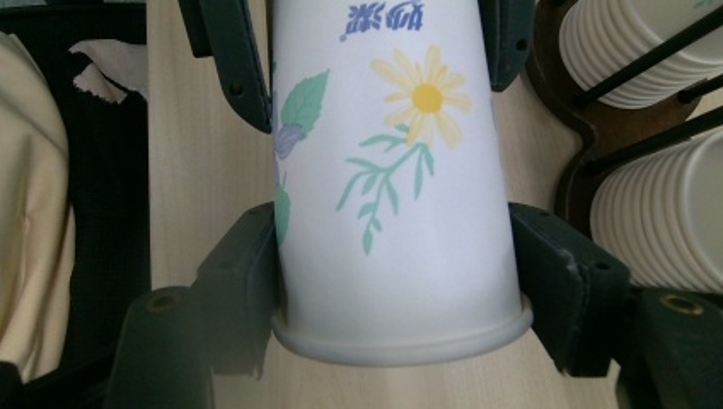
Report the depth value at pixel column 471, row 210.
0.063 meters
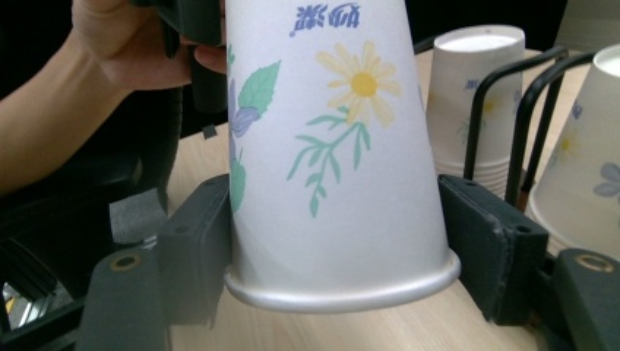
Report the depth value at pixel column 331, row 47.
0.062 meters
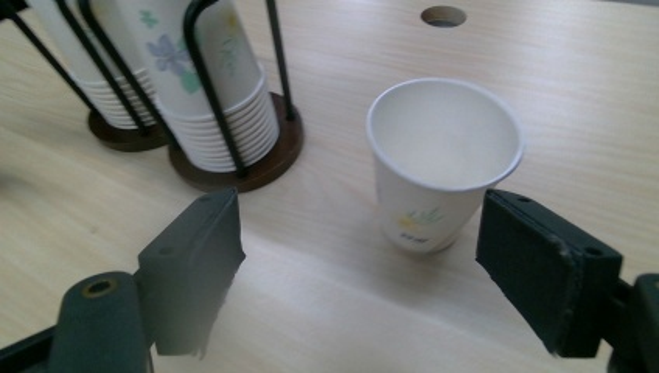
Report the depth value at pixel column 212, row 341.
0.185 meters
